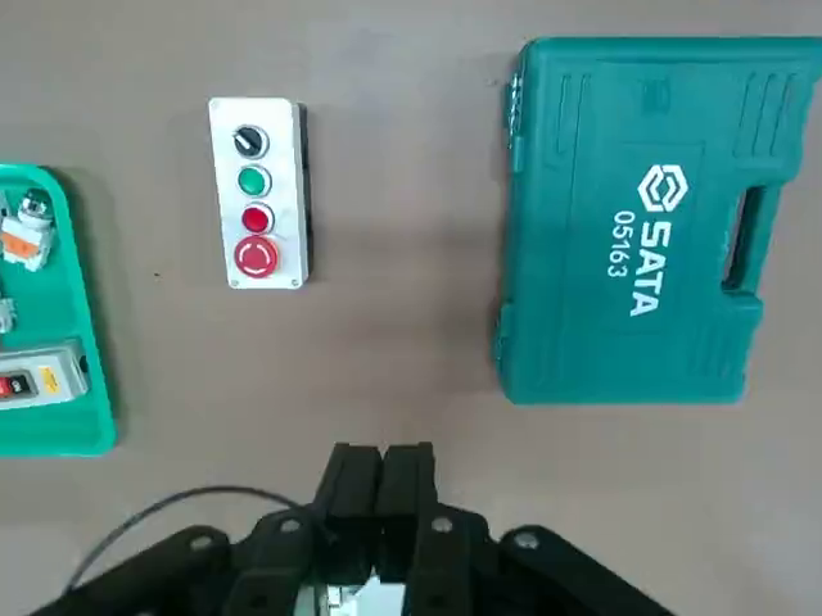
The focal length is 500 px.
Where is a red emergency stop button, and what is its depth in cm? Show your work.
Pixel: (254, 256)
Opposite edges: (234, 257), (278, 257)
Apparent span = 278 - 234 = 44 px
True span: about 3.9 cm
Depth = focal length * true span / apparent span = 500 * 3.9 / 44 = 44.3 cm
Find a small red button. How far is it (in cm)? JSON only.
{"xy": [258, 218], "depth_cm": 44.0}
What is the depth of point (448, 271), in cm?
53.8
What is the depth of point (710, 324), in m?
0.480
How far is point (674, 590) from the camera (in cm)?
69.7
